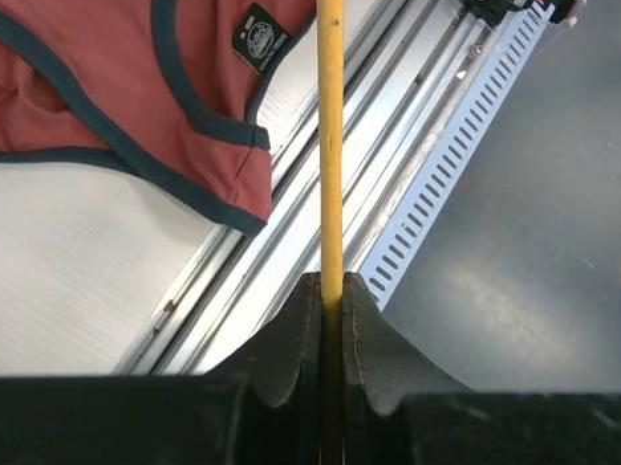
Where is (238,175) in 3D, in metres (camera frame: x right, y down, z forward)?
(-0.047, -0.037, 0.336)

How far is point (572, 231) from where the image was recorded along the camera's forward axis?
532 mm

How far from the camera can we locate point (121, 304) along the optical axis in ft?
1.197

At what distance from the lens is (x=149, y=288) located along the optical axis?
372 mm

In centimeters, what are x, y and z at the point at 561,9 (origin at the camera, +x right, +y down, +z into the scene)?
(26.4, -23.4, 52.3)

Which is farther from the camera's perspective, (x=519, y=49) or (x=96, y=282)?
(x=519, y=49)

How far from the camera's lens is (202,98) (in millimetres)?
369

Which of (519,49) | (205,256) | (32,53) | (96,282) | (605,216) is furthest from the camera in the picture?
(605,216)

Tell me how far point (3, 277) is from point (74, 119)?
11.1cm

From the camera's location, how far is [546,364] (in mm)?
520

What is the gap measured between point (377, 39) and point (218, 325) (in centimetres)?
27.4

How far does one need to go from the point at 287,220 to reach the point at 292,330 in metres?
0.316

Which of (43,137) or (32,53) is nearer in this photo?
(32,53)

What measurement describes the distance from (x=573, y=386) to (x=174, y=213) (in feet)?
1.449

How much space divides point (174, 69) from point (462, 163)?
26.7 cm

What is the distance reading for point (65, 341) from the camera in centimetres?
35.2

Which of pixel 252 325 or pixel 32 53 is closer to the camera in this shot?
pixel 32 53

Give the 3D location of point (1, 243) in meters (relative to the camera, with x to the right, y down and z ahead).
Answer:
(-0.197, 0.007, 0.336)

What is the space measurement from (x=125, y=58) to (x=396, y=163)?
0.230 meters

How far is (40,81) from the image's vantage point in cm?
32.2

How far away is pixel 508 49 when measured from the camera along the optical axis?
0.496 meters

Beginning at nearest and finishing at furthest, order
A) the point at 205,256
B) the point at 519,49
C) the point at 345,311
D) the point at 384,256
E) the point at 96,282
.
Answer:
1. the point at 345,311
2. the point at 96,282
3. the point at 205,256
4. the point at 384,256
5. the point at 519,49

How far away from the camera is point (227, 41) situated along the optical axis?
361 millimetres
